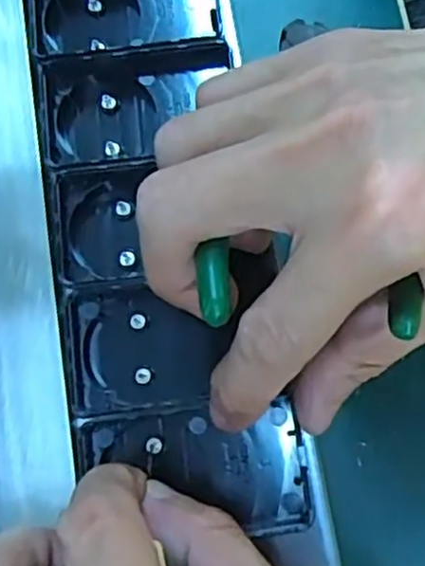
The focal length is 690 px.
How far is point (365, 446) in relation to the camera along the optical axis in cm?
29.7

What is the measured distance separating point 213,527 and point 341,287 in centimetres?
8.1

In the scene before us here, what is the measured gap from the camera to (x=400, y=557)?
0.944ft

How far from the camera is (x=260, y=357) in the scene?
18.6cm

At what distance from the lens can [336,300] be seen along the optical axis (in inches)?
6.86

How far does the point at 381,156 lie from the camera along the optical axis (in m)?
0.163

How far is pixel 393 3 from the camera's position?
1.079ft

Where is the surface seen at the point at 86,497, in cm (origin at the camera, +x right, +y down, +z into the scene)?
(-3.1, 5.4, 18.4)

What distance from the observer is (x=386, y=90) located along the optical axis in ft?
0.575

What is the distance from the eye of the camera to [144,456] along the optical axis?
24.4cm

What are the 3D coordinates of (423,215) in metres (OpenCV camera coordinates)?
(0.050, -0.016, 0.160)

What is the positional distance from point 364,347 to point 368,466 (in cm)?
10.6

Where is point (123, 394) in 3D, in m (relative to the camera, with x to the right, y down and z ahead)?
(-0.030, 0.038, 0.249)

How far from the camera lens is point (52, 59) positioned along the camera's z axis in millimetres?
251
